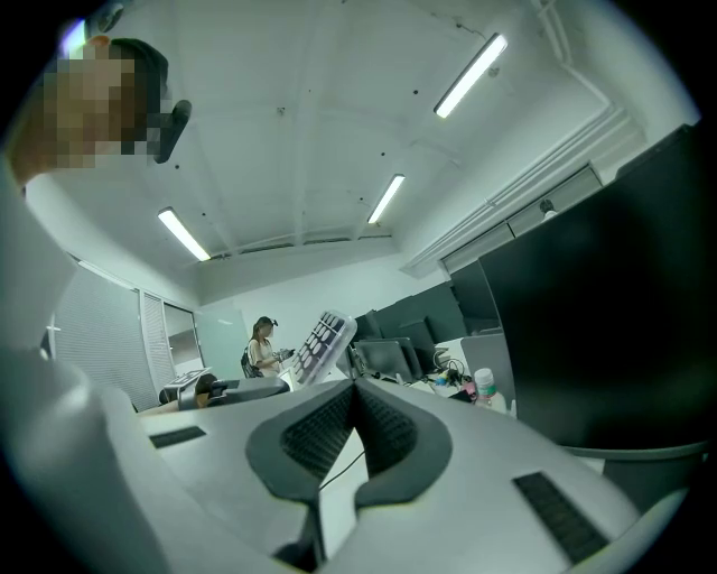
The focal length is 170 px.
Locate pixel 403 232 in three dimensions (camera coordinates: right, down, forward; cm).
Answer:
(122.3, -162.1, 430.1)

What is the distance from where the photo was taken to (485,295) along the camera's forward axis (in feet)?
1.863

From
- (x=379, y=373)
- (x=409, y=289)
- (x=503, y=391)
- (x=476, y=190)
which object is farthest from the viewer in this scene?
(x=409, y=289)

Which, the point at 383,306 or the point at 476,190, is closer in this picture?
the point at 476,190

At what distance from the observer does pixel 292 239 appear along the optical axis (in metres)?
3.648

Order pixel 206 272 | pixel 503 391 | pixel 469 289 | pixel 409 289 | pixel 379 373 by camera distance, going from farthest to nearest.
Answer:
1. pixel 409 289
2. pixel 206 272
3. pixel 379 373
4. pixel 469 289
5. pixel 503 391

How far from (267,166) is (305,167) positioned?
23.01 inches

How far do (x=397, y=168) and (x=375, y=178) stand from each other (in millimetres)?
430

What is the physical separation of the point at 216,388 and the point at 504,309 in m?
0.407

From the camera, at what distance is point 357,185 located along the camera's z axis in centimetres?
284.2

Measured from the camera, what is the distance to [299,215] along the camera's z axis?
2.907m

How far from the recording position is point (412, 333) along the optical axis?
0.926 metres

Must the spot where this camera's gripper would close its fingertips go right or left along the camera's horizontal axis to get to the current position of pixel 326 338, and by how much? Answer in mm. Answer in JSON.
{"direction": "left", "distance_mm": 33}

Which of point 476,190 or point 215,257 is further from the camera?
point 215,257

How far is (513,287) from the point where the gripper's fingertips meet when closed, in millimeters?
225

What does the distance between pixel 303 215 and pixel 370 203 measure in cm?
146.4

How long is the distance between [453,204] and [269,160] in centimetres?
321.1

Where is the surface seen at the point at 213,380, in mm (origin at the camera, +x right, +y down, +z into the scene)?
(-202, 122, 177)

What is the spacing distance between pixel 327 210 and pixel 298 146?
65.32 inches

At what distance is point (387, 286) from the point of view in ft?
13.421

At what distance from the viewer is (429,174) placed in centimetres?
283.1

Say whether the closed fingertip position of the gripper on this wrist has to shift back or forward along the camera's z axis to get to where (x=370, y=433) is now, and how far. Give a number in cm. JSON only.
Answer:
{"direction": "back", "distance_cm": 2.3}

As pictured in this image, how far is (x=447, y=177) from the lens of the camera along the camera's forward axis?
266.0cm

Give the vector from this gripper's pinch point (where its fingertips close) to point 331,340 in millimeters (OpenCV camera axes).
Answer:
(-26, 4, 94)

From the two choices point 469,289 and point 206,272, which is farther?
point 206,272

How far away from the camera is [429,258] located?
381.1cm

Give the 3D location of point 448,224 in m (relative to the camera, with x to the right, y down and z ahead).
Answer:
(1.810, -1.369, 3.015)
